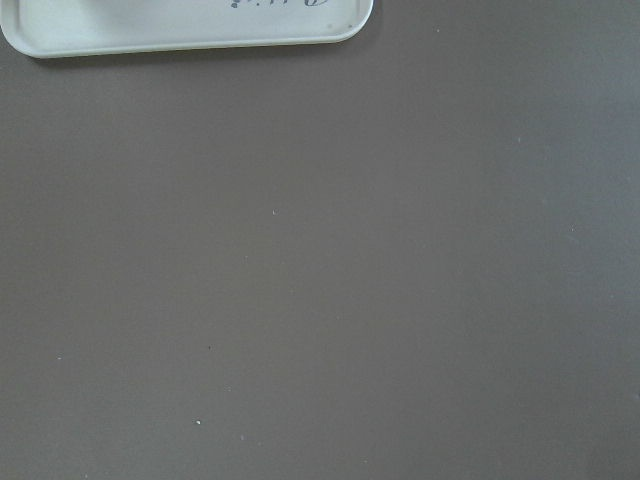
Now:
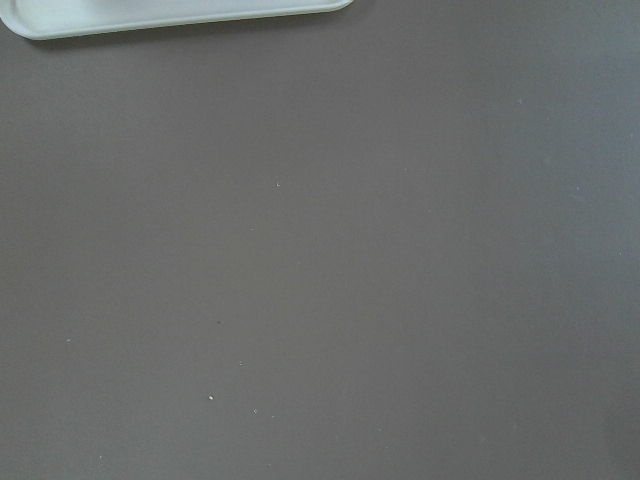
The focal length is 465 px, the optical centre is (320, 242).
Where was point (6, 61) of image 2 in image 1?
[7, 77]
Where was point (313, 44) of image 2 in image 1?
[315, 74]
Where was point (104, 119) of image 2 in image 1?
[103, 140]
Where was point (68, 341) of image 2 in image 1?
[58, 360]
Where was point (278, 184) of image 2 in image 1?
[274, 213]
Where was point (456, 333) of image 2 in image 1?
[445, 369]
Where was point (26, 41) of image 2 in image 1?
[27, 58]
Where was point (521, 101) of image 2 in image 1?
[519, 140]
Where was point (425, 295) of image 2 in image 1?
[415, 329]
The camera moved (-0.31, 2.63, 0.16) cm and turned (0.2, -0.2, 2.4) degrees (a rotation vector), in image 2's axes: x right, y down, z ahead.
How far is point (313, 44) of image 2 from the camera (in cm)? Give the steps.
Match in image 1: (315, 74)
Lens distortion: small
Corrected for the turn = (315, 74) rotated by (-0.2, 0.2, -2.4) degrees = (310, 76)
Disparity in y = 76 - 44 = 32 px
Pixels from centre = 76 - 242 = -166 px
Depth = (focal length * move down - pixels from centre * move ahead) / disparity = (465 * 2.63 - (-166) * 0.16) / 32 = (1222.95 - (-26.56)) / 32 = 1249.51 / 32 = 39.0 cm
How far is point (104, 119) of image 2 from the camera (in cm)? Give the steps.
Match in image 1: (103, 140)
Lens distortion: small
Corrected for the turn = (103, 140) rotated by (-0.2, 0.2, -2.4) degrees = (101, 151)
Disparity in y = 151 - 119 = 32 px
Pixels from centre = 151 - 242 = -91 px
Depth = (focal length * move down - pixels from centre * move ahead) / disparity = (465 * 2.63 - (-91) * 0.16) / 32 = (1222.95 - (-14.56)) / 32 = 1237.51 / 32 = 38.7 cm
